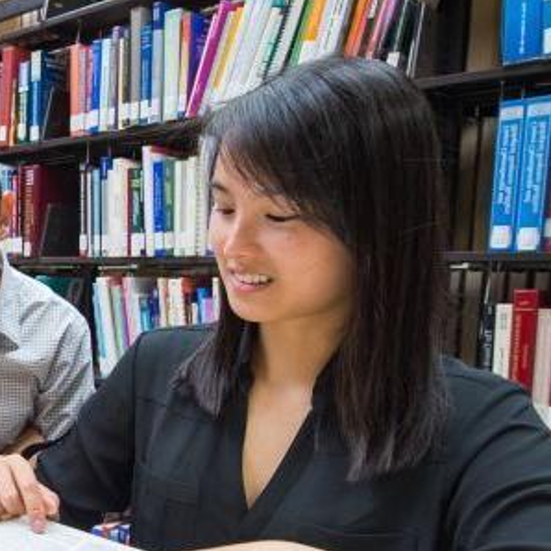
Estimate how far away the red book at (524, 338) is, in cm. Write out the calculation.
Edge pixels: (528, 288), (523, 388)
Physical size ≈ 20.3 cm
Size in the image = √((528 − 523)² + (388 − 288)²) = 100 px
Focal length ≈ 740 px
Depth = focal length × physical size ÷ size in the image = 740 × 20.3 ÷ 100 = 150.2 cm
